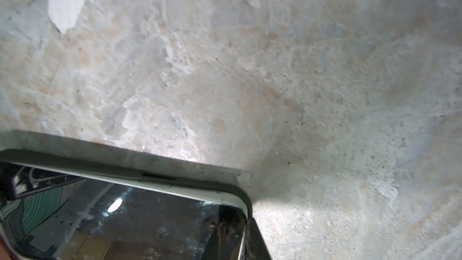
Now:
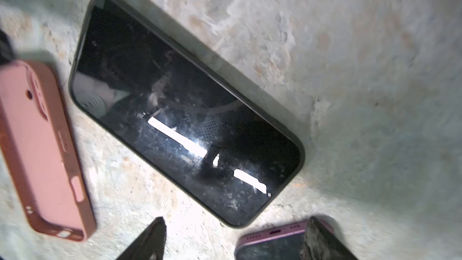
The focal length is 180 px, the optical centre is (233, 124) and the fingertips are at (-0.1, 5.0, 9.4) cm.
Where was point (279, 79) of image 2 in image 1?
[196, 168]
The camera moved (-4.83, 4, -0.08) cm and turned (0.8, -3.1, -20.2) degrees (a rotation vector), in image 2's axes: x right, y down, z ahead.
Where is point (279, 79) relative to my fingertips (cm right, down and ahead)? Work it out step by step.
In image 1: (196, 168)
Lens distortion: small
Without the rotation = (196, 168) rotated by (-0.8, 3.1, 20.2) degrees = (193, 156)
Disparity in x = 193 - 279 = -86 px
Pixels from centre = 193 - 233 = -40 px
Depth = (focal length * move right - pixels from centre * move ahead) / disparity = (180 * (-4.83) - (-40) * (-0.08)) / (-86) = (-869.4 - 3.2) / (-86) = -872.6 / (-86) = 10.1 cm
Right of the camera = (x - centre x) * depth / focal length = (279 - 233) * 10.1 / 180 = 2.6 cm
Down from the camera = (y - centre y) * depth / focal length = (79 - 124) * 10.1 / 180 = -2.5 cm
Offset = (right, down, depth) - fingertips = (2.6, -2.5, 10.1) - (-0.1, 5.0, 9.4) = (2.7, -7.5, 0.7) cm
Between the fingers? no
